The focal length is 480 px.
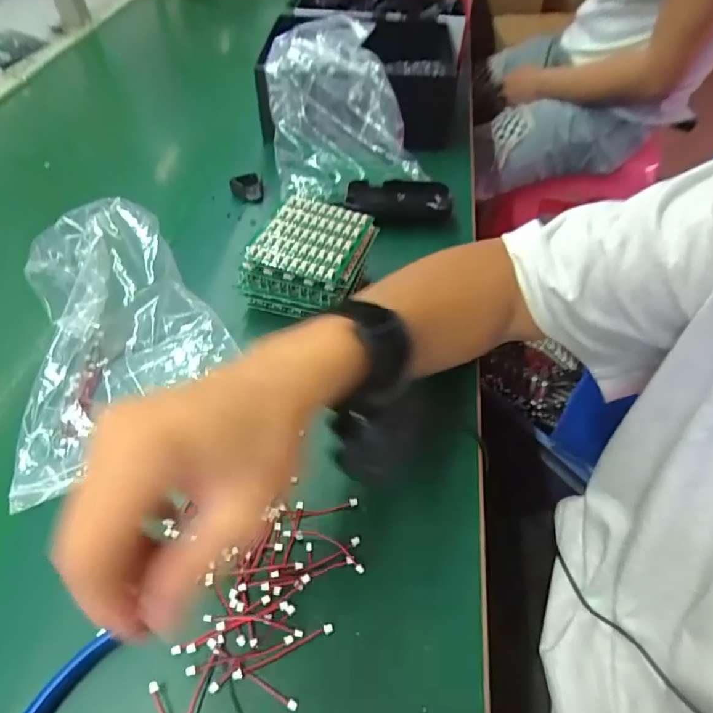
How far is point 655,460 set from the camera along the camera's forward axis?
0.33 meters

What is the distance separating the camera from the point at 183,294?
431mm

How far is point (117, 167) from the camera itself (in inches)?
38.11

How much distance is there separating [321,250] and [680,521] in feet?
1.03

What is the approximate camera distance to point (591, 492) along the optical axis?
0.38 meters

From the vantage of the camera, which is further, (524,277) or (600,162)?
(600,162)

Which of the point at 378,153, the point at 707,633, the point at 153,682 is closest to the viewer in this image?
the point at 153,682

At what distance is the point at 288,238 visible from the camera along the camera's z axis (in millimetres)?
396

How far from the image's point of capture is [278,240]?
15.59 inches

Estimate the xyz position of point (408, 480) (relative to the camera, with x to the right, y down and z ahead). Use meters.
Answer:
(0.035, 0.083, 0.318)

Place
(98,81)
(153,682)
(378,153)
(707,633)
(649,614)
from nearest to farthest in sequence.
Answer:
(153,682) < (707,633) < (649,614) < (378,153) < (98,81)

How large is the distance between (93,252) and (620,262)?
1.231ft

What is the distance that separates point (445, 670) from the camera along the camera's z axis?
26.0 centimetres

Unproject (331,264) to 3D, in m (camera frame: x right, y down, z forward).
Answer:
(-0.020, -0.072, 0.378)

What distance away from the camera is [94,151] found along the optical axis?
37.29 inches

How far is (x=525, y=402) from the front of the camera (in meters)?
0.82

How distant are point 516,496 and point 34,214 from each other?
104.6cm

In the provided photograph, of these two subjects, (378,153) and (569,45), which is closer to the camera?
(378,153)

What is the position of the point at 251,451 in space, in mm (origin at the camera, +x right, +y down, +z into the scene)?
(-40, 36, 179)

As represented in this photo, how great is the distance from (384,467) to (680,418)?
0.611ft

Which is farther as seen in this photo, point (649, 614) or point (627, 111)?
point (627, 111)

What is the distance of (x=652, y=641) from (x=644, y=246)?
278mm

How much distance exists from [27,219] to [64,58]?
1.041ft
